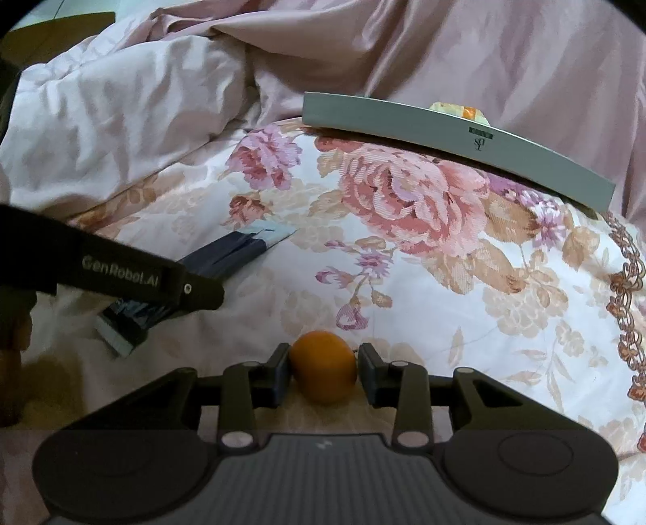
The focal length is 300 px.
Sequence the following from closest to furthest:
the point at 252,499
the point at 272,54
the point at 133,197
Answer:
the point at 252,499 → the point at 133,197 → the point at 272,54

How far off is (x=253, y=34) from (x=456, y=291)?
397mm

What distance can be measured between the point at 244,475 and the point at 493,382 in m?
0.075

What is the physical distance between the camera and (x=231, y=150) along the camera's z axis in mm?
366

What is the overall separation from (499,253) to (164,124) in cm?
37.3

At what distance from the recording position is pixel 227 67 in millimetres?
316

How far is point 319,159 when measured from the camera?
298 mm

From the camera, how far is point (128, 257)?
8.5cm

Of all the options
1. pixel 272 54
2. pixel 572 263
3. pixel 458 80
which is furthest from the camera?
pixel 458 80

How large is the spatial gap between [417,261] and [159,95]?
32.1 cm

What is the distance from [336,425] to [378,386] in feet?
0.154

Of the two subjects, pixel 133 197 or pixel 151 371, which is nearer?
pixel 151 371

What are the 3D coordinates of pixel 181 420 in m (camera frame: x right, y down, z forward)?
(-0.035, 0.033, 0.060)

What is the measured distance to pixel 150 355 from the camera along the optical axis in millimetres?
138

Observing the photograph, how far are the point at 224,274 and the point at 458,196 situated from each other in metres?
0.213

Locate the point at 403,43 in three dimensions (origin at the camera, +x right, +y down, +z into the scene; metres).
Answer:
(0.127, -0.389, 0.365)

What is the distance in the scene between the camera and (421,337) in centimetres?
17.8

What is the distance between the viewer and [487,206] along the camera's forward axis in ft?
0.791

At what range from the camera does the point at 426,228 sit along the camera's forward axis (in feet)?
0.853

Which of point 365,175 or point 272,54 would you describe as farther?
point 272,54

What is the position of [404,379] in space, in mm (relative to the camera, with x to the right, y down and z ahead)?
(24, 30, 87)

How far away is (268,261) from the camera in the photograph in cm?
21.9
